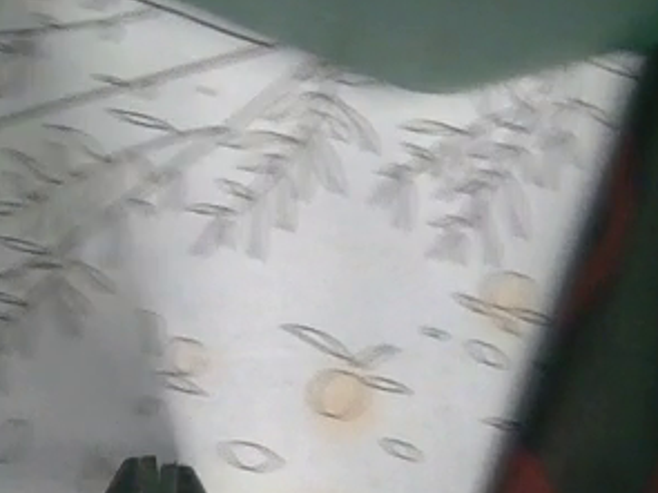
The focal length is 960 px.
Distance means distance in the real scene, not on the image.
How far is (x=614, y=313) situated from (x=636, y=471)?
2.7 centimetres

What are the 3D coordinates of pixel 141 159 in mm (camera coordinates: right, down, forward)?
(-29, -13, 148)

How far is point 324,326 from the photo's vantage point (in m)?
0.16

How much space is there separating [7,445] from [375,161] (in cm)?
7.4

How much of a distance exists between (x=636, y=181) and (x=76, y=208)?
9.4cm

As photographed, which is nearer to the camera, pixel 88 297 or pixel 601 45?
pixel 601 45

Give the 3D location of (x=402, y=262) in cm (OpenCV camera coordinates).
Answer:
(1.1, 0.3, 16.1)

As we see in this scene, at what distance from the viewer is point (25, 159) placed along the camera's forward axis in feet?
0.47

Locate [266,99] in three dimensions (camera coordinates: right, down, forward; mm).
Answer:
(-10, -23, 155)

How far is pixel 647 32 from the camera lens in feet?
0.38

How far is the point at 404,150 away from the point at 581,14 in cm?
5.3

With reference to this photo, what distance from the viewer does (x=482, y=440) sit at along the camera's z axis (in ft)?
0.54

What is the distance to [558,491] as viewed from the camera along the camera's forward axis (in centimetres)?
16.3

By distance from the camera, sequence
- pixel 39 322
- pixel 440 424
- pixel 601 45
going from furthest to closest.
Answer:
1. pixel 440 424
2. pixel 39 322
3. pixel 601 45

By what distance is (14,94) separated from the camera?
0.14m

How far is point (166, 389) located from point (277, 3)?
6.0cm

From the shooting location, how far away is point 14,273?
0.14 m

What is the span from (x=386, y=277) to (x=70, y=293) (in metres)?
0.05

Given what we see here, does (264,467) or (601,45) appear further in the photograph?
(264,467)

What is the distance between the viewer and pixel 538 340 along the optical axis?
16.8 cm

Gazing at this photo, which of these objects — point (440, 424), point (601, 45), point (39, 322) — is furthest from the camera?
point (440, 424)

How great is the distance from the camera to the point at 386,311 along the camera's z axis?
0.526 ft
